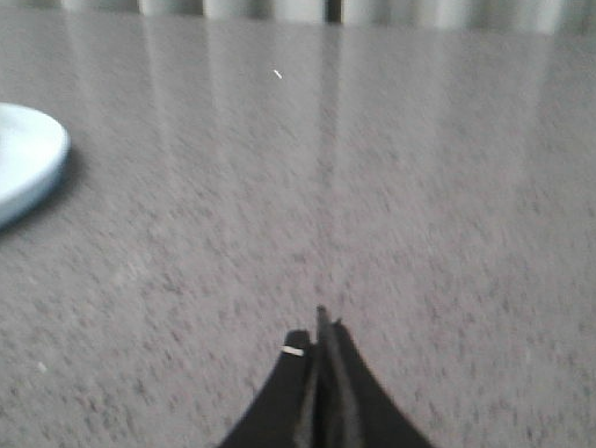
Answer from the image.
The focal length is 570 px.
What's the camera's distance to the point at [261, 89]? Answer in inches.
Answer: 19.6 in
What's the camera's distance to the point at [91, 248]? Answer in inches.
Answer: 11.7 in
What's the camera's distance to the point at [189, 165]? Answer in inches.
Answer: 14.8 in
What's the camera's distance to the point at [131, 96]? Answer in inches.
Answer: 19.0 in
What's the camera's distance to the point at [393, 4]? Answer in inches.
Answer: 27.6 in
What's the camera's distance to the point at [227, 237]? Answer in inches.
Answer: 12.0 in
